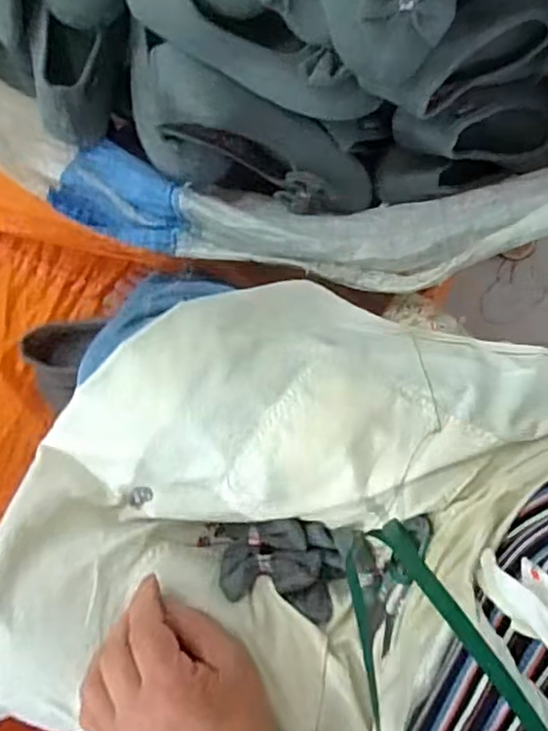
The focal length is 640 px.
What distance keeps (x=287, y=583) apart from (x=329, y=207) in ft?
1.188

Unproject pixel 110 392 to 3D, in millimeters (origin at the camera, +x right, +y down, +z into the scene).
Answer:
(-100, 15, 418)

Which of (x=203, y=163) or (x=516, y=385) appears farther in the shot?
(x=203, y=163)

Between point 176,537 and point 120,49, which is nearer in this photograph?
point 176,537

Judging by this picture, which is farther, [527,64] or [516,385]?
[527,64]

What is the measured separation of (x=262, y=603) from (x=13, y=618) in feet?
0.527

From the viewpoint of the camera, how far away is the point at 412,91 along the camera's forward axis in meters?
0.501

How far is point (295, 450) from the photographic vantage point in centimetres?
42.4

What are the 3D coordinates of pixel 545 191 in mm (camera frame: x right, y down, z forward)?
(264, -170, 582)

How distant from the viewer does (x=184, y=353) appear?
1.406ft

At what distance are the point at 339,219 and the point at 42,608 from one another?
426 mm

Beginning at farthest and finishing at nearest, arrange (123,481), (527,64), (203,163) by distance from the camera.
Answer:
1. (203,163)
2. (527,64)
3. (123,481)

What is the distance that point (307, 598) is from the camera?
0.482 meters

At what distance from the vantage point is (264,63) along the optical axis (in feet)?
1.865

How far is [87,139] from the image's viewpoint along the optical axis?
67.1cm

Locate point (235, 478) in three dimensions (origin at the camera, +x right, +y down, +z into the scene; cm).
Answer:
(-2.3, 7.3, 43.8)

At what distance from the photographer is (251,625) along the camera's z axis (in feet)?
1.526

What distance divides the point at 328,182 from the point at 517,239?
0.192 meters

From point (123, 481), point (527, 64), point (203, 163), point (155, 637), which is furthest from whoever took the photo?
point (203, 163)

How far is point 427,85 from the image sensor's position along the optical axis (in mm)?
500

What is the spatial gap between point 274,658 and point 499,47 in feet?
1.722

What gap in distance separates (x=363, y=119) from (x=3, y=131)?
38.0 cm

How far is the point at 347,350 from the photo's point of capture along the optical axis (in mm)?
445
